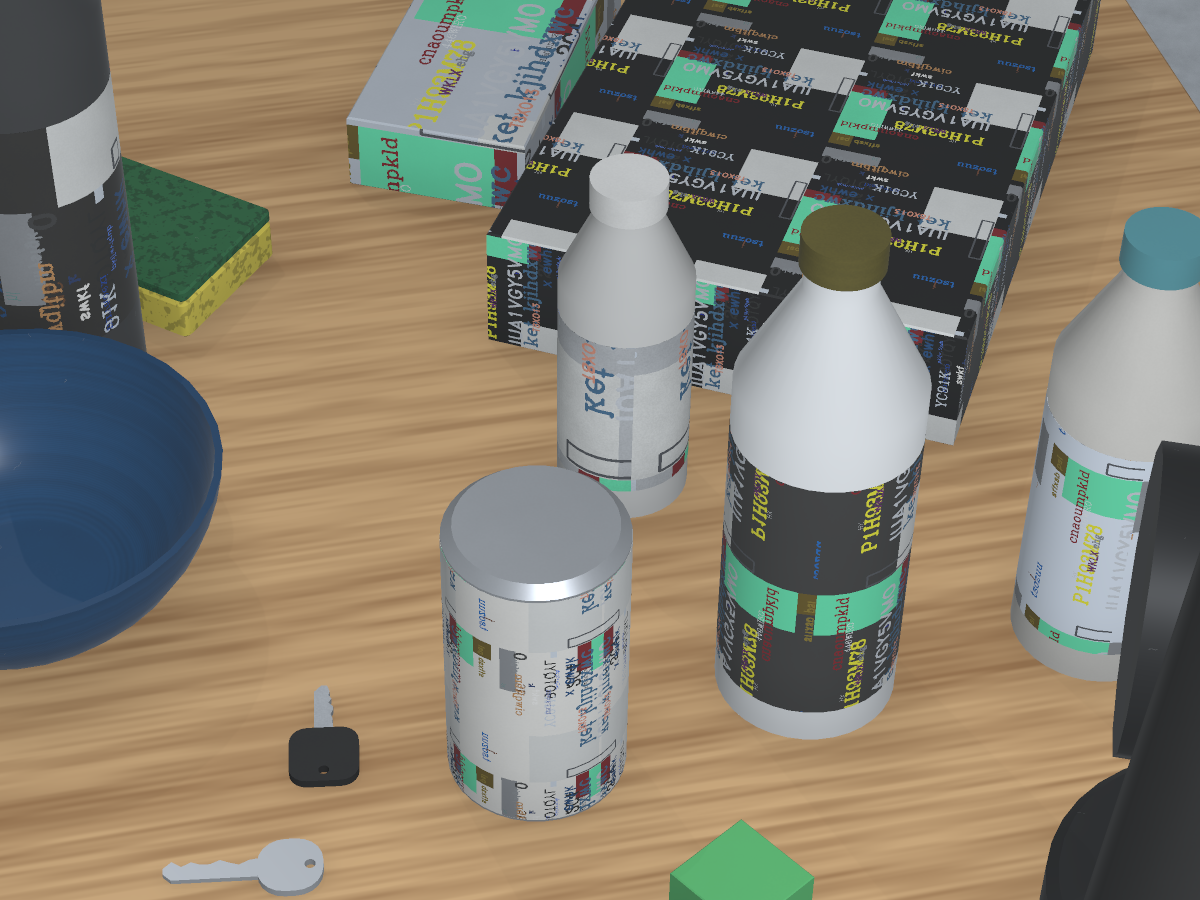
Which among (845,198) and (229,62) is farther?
(229,62)

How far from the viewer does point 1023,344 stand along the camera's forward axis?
118.9cm

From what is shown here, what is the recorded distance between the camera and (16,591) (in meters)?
1.06

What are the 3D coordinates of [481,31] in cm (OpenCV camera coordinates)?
(-5.6, -19.9, 129.3)

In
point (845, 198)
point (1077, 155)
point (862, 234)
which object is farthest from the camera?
point (1077, 155)

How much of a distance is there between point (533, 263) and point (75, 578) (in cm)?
23.3

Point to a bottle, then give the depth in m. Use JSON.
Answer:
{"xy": [1108, 445], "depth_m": 0.964}

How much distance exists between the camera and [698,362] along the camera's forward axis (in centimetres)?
115.5

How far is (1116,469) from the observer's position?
97.0 cm

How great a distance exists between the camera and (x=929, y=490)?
1.12 metres

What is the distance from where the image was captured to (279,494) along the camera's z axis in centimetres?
111.3

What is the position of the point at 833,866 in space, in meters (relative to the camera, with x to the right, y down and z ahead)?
(0.084, 0.149, 0.975)

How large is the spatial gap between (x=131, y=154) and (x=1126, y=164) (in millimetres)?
469

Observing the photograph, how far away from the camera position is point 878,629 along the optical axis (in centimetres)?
99.0

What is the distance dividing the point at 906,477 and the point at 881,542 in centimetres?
2.7

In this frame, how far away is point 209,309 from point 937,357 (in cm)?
31.9

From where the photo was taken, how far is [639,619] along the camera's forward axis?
1.06 m

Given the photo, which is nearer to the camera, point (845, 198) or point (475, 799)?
point (475, 799)
